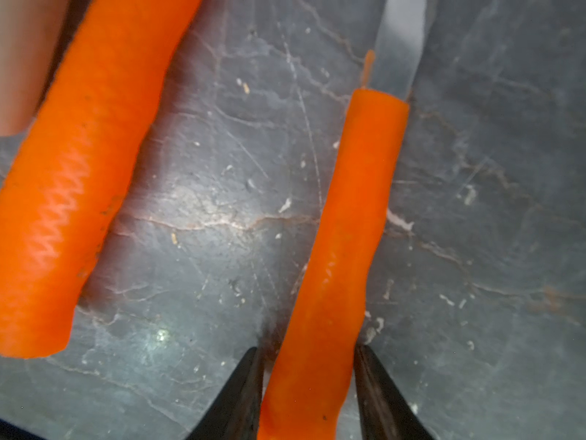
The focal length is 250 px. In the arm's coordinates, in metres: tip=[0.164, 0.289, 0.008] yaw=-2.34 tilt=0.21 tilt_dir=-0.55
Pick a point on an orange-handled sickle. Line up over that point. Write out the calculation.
Orange-handled sickle: pixel (66, 184)
Going straight down, the gripper lands at: (312, 360)
Offset right in the picture ≈ -0.065 m
Offset up in the picture ≈ 0.065 m
Picture right, in the arm's axes = (cos(yaw), sin(yaw)) = (cos(-2.34), sin(-2.34)) = (-0.696, -0.718)
Picture up, in the arm's axes = (-sin(yaw), cos(yaw)) = (0.718, -0.696)
Move = offset right * picture right + offset up * picture up = -0.065 * (-0.696, -0.718) + 0.065 * (0.718, -0.696) = (0.092, 0.001) m
Target = tip + move = (0.164, 0.289) + (0.092, 0.001) = (0.256, 0.290) m
Distance to move = sqrt(0.092^2 + 0.001^2) = 0.092 m
Lined up before moving (within 0.02 m)? 0.092 >= 0.02, so no
